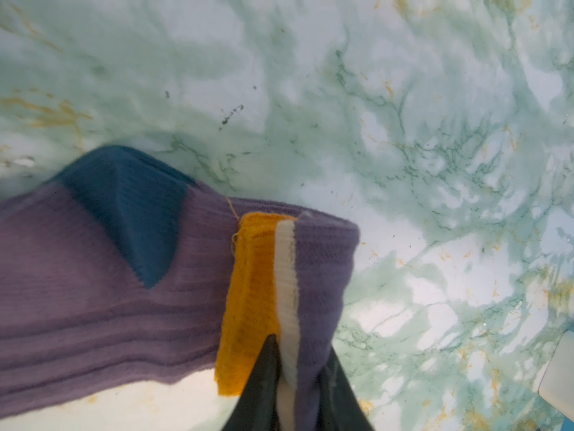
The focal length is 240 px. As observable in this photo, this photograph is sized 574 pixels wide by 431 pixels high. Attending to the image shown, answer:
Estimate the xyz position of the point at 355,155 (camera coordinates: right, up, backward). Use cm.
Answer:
(3.9, 3.2, -13.4)

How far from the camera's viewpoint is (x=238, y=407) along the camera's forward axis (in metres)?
0.061

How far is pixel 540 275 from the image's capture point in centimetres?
23.9

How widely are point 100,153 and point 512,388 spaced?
413 mm

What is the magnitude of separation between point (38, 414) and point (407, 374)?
0.705 ft

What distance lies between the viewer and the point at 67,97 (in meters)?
0.087

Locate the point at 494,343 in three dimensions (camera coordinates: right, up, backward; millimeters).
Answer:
(201, -116, -228)

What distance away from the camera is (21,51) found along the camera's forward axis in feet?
0.267

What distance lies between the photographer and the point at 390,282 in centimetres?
16.2

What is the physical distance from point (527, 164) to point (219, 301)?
0.861 ft

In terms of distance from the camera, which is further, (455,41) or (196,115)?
(455,41)

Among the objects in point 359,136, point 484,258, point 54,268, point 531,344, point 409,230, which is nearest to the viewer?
point 54,268

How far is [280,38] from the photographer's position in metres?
0.109

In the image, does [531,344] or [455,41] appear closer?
[455,41]

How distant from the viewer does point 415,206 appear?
158 mm

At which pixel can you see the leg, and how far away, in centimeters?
[61, 280], 9.0 centimeters

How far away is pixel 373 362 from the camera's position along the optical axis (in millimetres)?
170

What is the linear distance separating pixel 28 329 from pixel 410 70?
0.681 ft
